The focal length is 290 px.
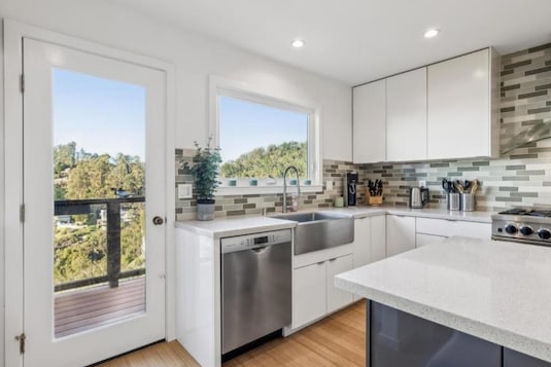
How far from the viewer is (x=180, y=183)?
230 cm

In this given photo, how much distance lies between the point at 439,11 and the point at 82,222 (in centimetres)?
285

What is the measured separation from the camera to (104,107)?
77.9 inches

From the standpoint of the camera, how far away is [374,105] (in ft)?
11.7

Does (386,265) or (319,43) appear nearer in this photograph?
(386,265)

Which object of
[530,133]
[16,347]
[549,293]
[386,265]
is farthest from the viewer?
[530,133]

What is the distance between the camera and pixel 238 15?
7.09 ft

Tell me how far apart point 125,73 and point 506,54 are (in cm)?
340

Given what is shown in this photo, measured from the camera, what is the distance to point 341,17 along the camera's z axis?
7.26ft

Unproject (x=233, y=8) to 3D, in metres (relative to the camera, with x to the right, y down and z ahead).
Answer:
(-0.30, -1.23, 2.07)

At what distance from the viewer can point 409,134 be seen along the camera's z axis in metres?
3.23

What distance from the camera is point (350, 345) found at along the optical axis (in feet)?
7.11

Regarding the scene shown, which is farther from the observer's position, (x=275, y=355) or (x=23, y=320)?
(x=275, y=355)

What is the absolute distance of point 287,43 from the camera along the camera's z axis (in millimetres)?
2595

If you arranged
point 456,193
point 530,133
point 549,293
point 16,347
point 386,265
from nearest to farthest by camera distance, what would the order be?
point 549,293, point 386,265, point 16,347, point 530,133, point 456,193

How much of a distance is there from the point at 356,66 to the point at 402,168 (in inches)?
53.8

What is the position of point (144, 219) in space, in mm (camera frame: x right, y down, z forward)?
(-946, 261, 2125)

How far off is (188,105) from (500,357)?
231 cm

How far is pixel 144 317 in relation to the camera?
82.6 inches

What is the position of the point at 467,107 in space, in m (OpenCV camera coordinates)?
(1.81, -0.72, 2.79)

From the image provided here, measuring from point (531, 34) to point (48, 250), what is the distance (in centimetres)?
391

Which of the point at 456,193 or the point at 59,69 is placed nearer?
the point at 59,69

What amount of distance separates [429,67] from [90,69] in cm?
305
